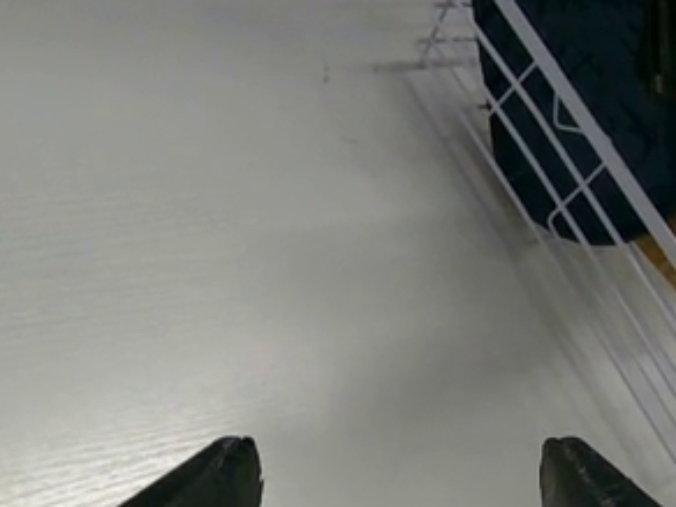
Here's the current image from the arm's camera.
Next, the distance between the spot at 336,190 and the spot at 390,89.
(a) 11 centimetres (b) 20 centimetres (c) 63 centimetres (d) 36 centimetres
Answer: (a)
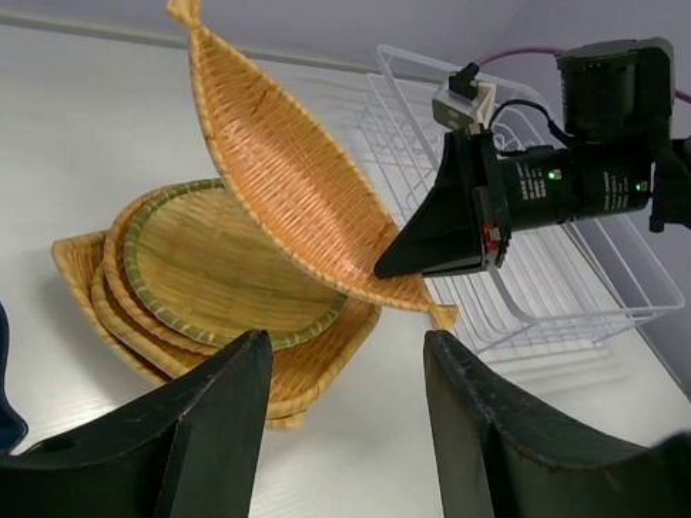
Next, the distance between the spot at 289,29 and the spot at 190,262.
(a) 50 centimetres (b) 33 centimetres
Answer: (a)
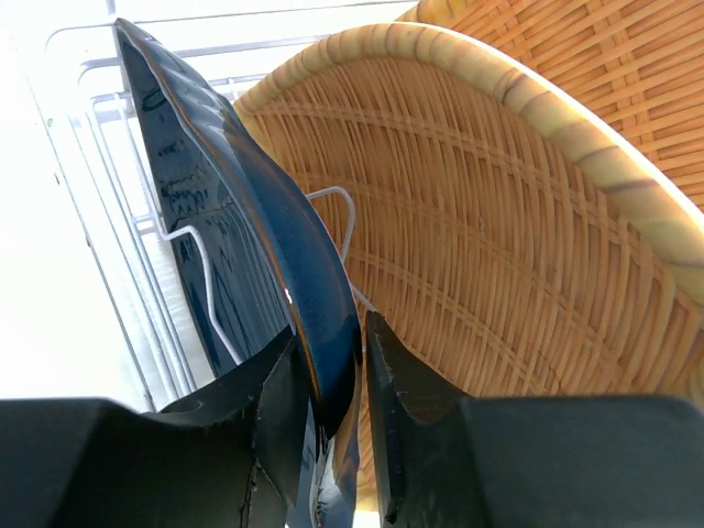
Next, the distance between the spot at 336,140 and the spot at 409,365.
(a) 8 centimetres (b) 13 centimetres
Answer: (b)
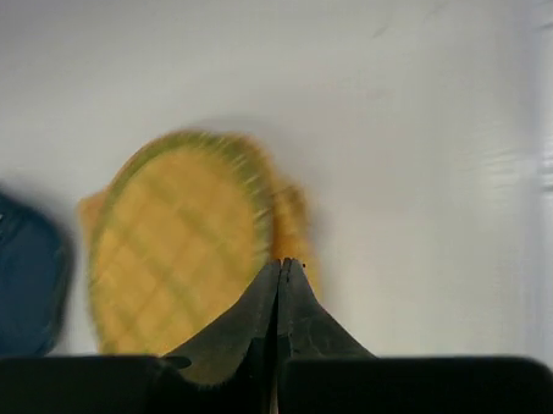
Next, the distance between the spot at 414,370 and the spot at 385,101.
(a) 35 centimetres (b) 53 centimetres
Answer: (a)
